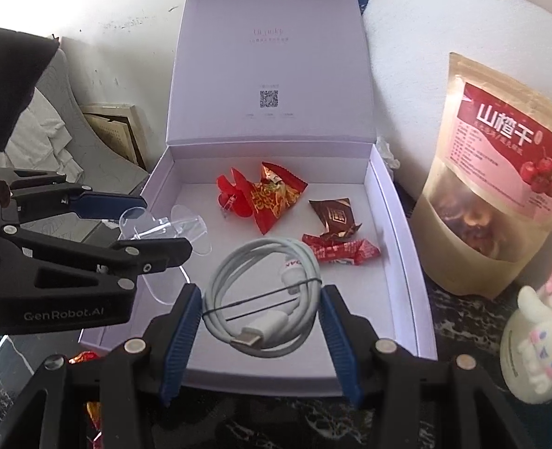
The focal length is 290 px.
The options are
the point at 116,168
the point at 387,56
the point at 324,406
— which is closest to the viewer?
the point at 324,406

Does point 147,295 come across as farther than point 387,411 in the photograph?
Yes

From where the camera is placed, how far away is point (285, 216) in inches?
11.17

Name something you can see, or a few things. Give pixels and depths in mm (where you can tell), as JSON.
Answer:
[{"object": "open pale lilac box", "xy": [401, 246], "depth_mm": 207}, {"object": "dark marbled bench", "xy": [306, 428], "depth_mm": 159}, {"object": "coiled white cable", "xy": [263, 288]}]

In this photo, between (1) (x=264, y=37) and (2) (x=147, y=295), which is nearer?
(2) (x=147, y=295)

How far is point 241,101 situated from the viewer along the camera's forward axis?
0.910ft

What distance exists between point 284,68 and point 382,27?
0.415 feet

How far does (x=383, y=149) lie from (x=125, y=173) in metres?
0.768

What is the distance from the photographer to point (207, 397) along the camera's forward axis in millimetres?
174

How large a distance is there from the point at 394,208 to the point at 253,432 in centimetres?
20.3

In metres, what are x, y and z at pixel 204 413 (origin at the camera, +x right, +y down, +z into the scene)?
(-0.048, 0.135, 0.166)

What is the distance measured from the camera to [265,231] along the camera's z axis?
267 mm

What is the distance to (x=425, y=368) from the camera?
2.67 inches

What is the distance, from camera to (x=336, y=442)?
0.493ft

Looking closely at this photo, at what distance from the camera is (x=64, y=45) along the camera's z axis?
65.9cm

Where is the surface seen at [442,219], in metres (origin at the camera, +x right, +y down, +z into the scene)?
(0.140, -0.003, 0.212)

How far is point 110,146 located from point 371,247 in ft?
3.166

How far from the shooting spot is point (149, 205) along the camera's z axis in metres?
0.249
